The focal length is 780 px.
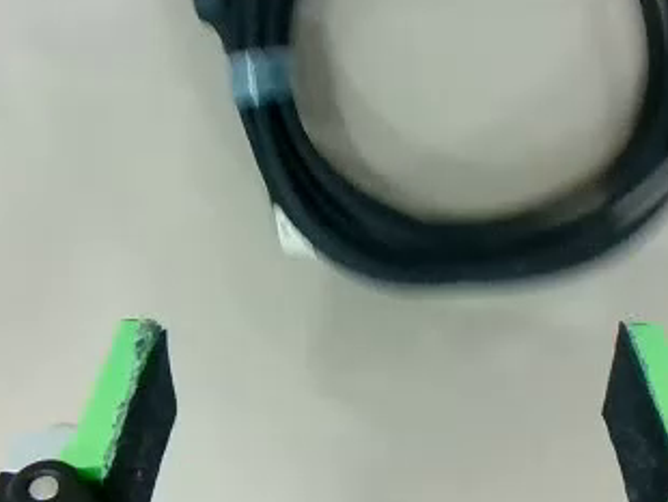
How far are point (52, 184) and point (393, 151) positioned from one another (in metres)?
0.10

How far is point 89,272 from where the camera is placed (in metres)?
0.22

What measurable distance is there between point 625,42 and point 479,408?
0.11 meters

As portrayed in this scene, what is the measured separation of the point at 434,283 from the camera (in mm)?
200

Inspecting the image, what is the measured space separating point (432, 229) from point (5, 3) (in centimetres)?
13.5

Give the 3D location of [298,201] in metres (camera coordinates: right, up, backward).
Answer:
(-0.009, 0.012, -0.190)

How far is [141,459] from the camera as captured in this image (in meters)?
0.12

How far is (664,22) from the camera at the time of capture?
184mm

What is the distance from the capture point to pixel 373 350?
0.735 feet

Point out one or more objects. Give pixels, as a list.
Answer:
- coiled cable [507,42]

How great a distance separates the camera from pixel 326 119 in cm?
20.5

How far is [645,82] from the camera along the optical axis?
0.638 ft

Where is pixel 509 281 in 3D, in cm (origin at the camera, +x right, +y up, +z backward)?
(4.6, -0.8, -20.0)

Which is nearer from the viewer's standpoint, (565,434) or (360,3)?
(360,3)

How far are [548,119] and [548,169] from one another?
0.01m

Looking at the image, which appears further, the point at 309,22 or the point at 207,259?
the point at 207,259

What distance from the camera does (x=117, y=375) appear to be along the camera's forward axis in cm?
12.4
